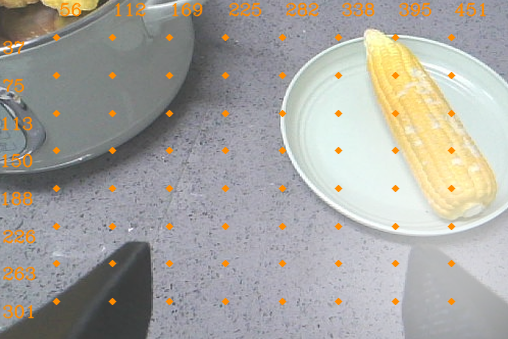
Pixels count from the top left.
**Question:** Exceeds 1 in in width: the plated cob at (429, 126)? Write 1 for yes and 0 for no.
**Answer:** 1

